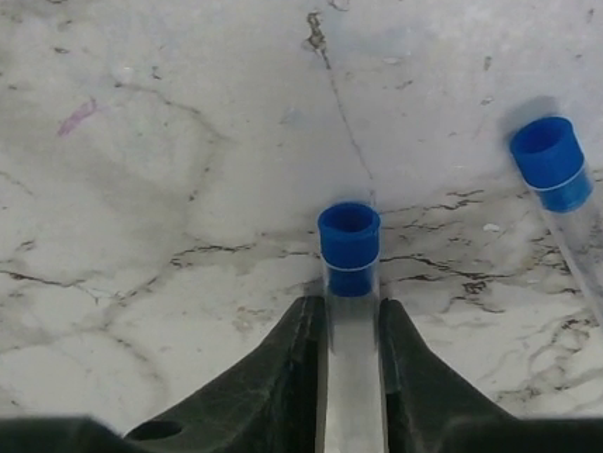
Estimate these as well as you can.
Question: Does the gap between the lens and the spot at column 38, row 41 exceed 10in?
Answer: no

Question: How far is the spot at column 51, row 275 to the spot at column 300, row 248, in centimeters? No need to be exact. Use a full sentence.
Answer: The vector from the spot at column 51, row 275 to the spot at column 300, row 248 has a length of 6cm.

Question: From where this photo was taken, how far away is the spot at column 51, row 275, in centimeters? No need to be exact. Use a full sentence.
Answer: In camera coordinates, the spot at column 51, row 275 has a depth of 15cm.

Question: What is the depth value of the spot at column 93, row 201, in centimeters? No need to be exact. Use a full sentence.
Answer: The z-distance from the camera to the spot at column 93, row 201 is 14cm.

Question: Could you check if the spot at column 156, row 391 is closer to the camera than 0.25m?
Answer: yes

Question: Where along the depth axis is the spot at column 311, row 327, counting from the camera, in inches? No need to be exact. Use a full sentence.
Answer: The estimated depth of the spot at column 311, row 327 from the camera is 5in.

